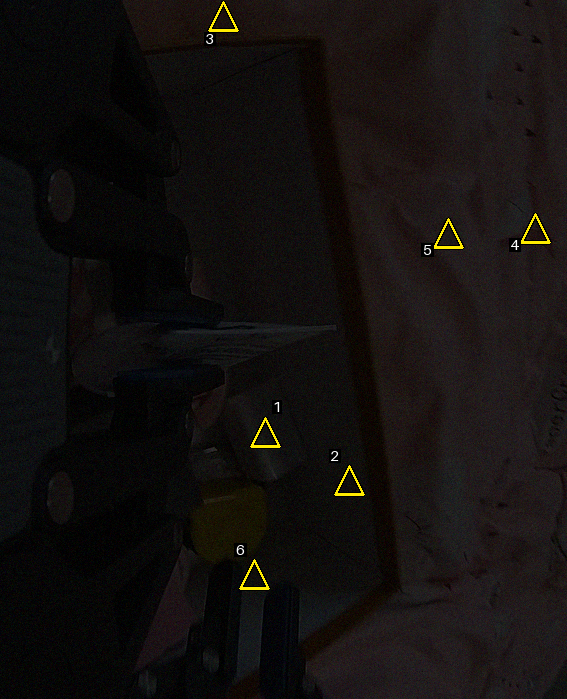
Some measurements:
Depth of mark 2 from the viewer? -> 10.7 inches, roughly.
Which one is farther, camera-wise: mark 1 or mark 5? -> Looks like mark 5.
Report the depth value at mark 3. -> 6.8 inches from the camera.
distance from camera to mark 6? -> Depth: 12.3 inches.
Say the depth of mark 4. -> 19.7 inches.
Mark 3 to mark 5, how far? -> Looks like 9.2 inches.
